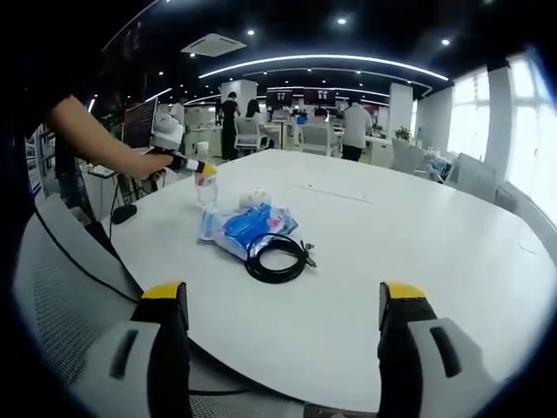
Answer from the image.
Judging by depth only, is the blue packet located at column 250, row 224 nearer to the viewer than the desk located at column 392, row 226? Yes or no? yes
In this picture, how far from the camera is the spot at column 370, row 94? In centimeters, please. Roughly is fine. approximately 480 centimeters
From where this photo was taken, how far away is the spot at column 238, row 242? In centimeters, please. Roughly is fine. approximately 33 centimeters
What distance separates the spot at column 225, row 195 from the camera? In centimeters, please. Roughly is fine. approximately 58 centimeters
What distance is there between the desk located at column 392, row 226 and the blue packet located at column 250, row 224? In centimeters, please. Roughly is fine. approximately 37 centimeters
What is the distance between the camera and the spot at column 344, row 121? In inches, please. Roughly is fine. approximately 100 inches
